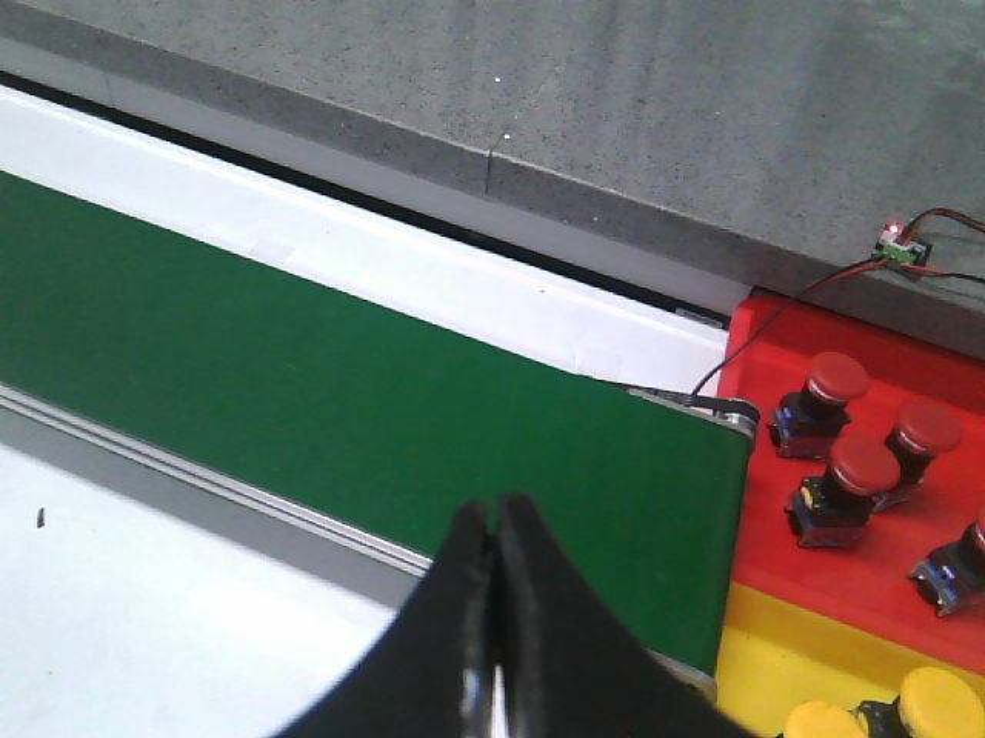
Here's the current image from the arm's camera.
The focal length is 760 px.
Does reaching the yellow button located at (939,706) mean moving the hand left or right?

right

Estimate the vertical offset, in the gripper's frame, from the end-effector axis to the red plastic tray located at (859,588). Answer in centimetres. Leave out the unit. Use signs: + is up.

-22.6

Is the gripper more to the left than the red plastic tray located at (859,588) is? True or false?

True.

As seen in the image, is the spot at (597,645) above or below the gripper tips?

Below.

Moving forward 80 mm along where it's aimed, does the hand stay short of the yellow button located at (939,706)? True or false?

True.

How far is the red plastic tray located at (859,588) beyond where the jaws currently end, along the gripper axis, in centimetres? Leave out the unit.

28.8

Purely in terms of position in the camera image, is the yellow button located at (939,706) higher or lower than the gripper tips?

Lower.

